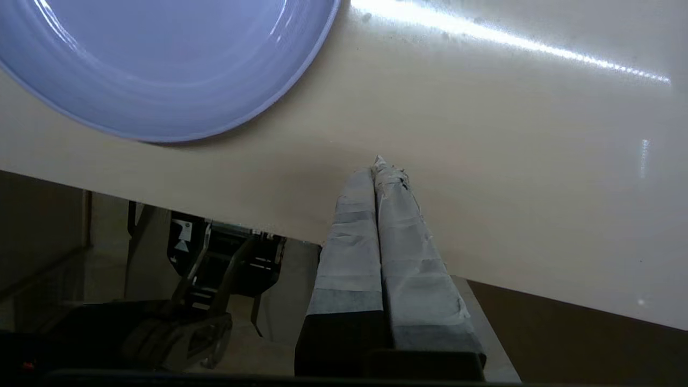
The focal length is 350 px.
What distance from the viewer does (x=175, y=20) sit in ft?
0.587

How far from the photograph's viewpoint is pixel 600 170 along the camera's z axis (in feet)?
0.658

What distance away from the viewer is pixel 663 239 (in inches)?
8.34

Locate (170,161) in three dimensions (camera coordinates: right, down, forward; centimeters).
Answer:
(-10.7, -2.0, 20.9)

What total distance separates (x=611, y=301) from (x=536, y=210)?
86mm

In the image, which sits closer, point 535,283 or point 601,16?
point 601,16

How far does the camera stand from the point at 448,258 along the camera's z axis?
0.725 feet

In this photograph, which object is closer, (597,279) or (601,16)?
(601,16)

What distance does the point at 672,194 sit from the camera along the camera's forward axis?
203mm

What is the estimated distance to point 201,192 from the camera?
0.214 metres

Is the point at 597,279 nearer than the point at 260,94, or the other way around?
the point at 260,94

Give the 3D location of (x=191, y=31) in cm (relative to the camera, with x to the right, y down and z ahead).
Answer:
(-8.2, -8.6, 18.0)

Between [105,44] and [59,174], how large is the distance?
0.090 m

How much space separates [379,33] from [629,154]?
158mm

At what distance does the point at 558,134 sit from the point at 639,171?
0.178 ft

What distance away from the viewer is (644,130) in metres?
0.193

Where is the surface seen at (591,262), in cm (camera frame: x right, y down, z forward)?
(15.4, 4.3, 21.7)

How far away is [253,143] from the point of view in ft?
0.667

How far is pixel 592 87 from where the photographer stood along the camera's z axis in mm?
187

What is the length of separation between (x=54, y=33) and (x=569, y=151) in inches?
11.32

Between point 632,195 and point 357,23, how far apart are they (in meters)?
0.189
